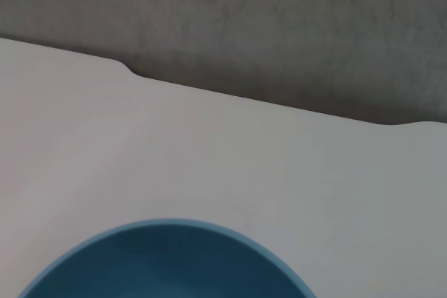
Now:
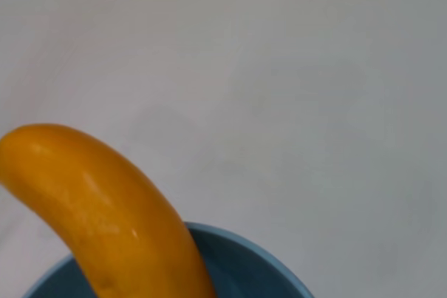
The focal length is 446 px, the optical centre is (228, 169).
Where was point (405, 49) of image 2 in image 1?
[261, 140]
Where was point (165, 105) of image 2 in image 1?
[62, 155]
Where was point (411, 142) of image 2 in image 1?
[256, 203]
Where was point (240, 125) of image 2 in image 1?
[126, 177]
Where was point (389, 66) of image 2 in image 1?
[248, 149]
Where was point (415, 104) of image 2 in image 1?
[263, 177]
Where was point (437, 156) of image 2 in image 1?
[273, 215]
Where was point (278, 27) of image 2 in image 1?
[170, 110]
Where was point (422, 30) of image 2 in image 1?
[274, 128]
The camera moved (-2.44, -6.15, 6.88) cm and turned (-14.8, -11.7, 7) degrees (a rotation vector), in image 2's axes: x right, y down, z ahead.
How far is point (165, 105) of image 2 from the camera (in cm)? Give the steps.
Same point in image 1: (62, 155)
Lens distortion: small
With the camera's turn undone = (62, 155) rotated by (14.8, 11.7, -7) degrees = (148, 55)
Parallax in y = 55 - 105 = -50 px
Pixels from centre = 55 - 169 = -114 px
Depth = (focal length * move down - pixels from centre * move ahead) / parallax = (446 * (-6.15) - (-114) * 6.88) / (-50) = (-2742.9 - (-784.32)) / (-50) = -1958.58 / (-50) = 39.2 cm
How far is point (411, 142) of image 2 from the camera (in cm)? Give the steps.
Same point in image 1: (256, 203)
Lens distortion: small
With the camera's turn undone = (256, 203) rotated by (14.8, 11.7, -7) degrees = (348, 76)
Parallax in y = 76 - 142 = -66 px
Pixels from centre = 76 - 169 = -93 px
Depth = (focal length * move down - pixels from centre * move ahead) / parallax = (446 * (-6.15) - (-93) * 6.88) / (-66) = (-2742.9 - (-639.84)) / (-66) = -2103.06 / (-66) = 31.9 cm
